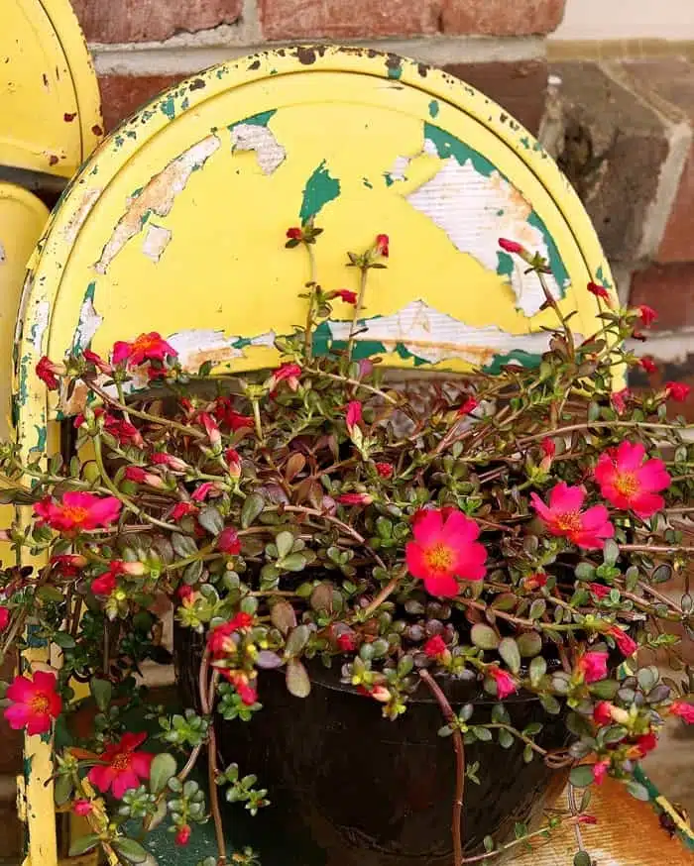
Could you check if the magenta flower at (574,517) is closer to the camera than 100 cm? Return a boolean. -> True
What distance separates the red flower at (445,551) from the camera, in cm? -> 64.6 cm.
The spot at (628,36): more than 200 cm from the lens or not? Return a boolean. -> False
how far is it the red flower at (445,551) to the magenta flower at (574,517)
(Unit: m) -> 0.067 m.
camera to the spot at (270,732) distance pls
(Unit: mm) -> 678 mm.
